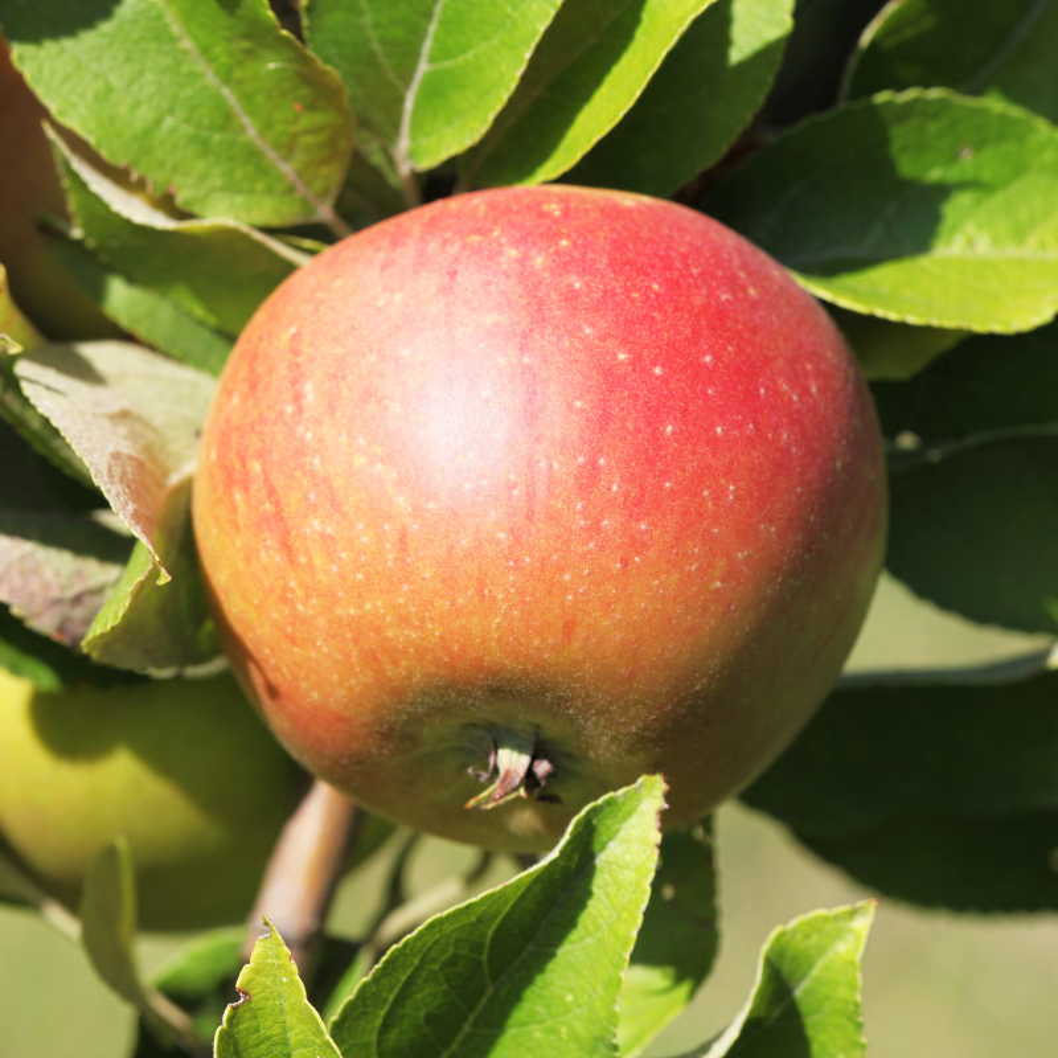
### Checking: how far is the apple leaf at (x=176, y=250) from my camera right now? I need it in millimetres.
217mm

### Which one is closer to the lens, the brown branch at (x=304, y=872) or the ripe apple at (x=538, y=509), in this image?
the ripe apple

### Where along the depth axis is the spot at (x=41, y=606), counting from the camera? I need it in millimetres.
217mm

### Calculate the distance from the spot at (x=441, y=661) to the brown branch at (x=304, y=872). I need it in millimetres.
69mm

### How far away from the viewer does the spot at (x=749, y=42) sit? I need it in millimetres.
212mm

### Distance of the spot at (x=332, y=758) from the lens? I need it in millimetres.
202mm

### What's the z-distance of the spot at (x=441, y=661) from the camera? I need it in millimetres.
188mm

